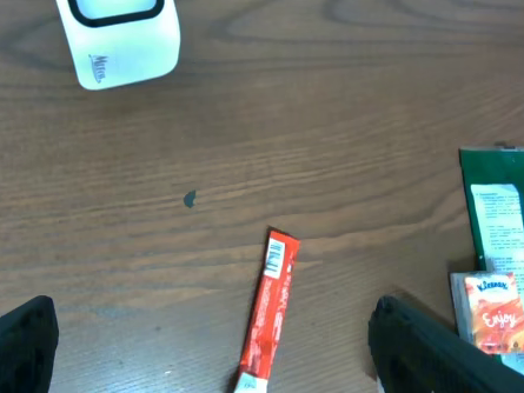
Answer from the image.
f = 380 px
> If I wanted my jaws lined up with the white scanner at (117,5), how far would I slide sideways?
About 73 mm to the left, I think.
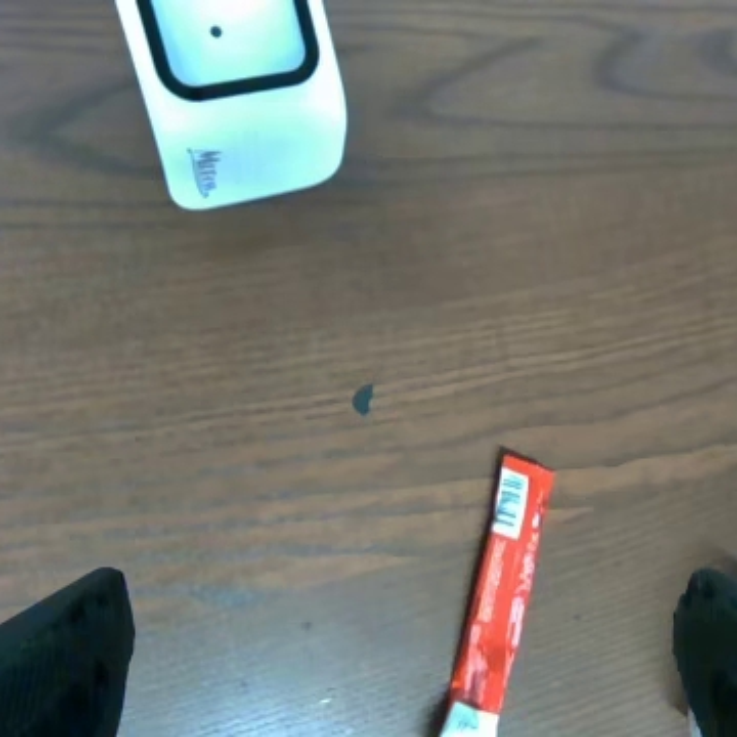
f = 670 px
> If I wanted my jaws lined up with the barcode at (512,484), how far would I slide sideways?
About 57 mm to the right, I think.
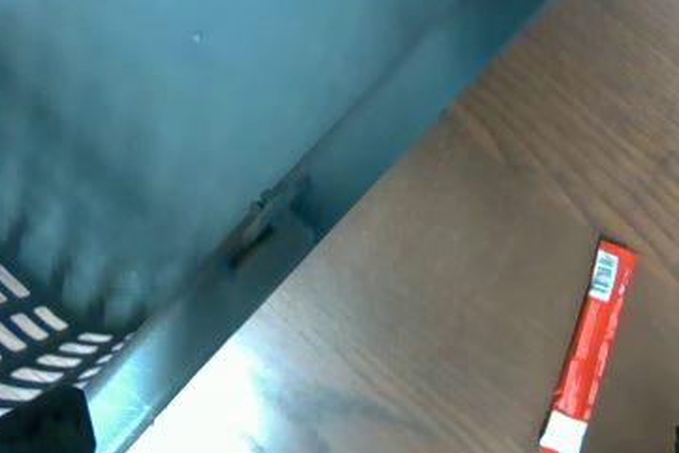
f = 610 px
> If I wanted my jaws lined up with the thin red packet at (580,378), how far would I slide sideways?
About 138 mm to the right, I think.
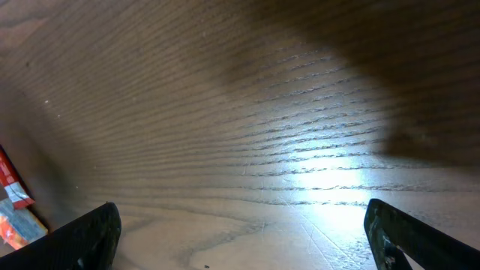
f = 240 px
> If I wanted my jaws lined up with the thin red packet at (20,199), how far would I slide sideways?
About 287 mm to the left, I think.
